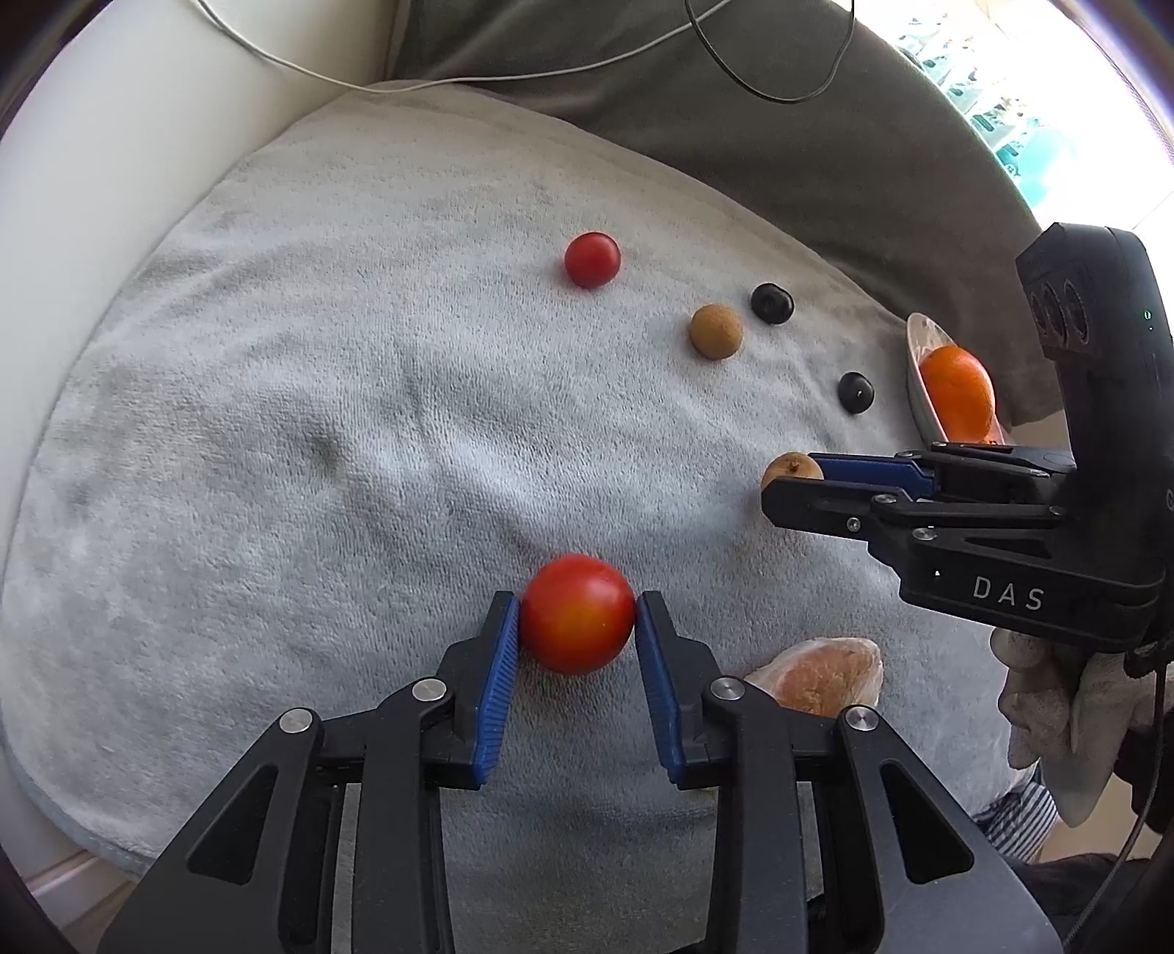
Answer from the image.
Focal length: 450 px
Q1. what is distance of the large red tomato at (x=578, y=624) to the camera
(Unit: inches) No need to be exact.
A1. It's 4 inches away.

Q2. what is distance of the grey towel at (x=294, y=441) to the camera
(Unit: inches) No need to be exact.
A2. It's 5 inches away.

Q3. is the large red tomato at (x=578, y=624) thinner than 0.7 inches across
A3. Nope

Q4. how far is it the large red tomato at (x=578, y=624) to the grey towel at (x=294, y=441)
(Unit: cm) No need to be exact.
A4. It's about 11 centimetres.

